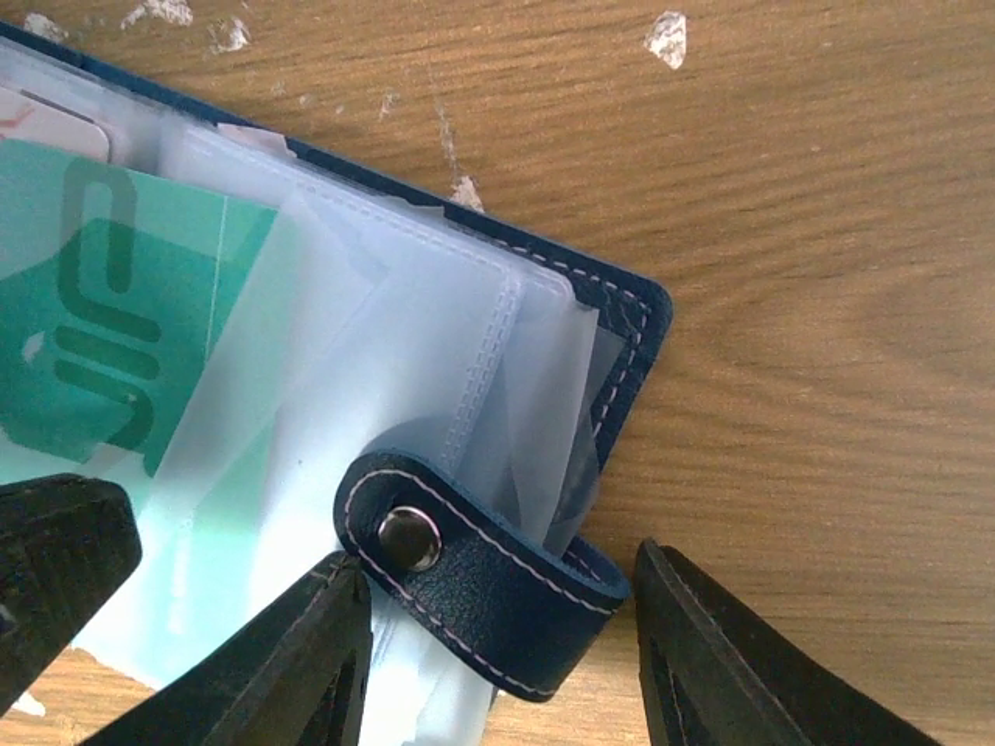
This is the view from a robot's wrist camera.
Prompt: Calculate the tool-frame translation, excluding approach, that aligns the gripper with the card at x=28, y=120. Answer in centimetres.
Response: 7.4 centimetres left, 6.6 centimetres up

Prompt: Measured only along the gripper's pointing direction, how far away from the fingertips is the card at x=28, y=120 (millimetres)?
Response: 31 millimetres

